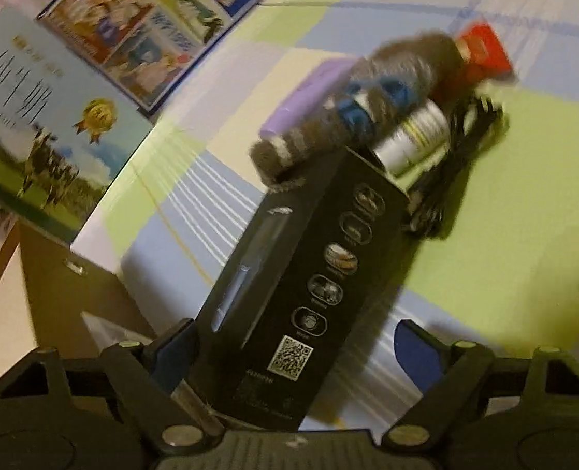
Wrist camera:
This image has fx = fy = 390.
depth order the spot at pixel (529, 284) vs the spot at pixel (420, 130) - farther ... the spot at pixel (420, 130)
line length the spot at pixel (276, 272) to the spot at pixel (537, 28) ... 0.258 meters
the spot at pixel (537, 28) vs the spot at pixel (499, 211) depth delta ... 0.034 meters
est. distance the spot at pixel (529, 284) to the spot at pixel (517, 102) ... 0.118 meters
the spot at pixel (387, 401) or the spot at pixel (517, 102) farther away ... the spot at pixel (517, 102)
